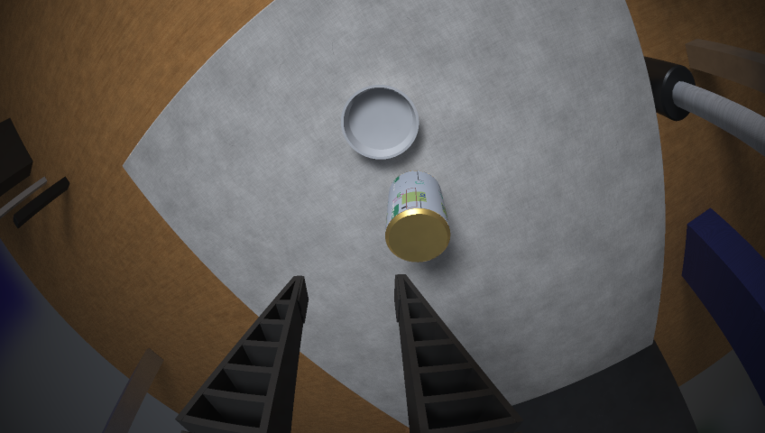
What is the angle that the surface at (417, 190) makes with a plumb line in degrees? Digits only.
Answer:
0
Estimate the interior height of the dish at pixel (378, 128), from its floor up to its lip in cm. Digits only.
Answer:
1.7
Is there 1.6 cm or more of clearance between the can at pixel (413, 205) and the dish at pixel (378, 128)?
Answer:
Yes.
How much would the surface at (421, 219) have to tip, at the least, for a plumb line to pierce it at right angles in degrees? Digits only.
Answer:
0
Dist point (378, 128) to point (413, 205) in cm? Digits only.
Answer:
11.8
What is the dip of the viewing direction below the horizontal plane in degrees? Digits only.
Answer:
58
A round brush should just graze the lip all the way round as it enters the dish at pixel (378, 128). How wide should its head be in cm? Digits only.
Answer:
8.9
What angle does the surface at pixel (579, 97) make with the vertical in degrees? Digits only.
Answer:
90
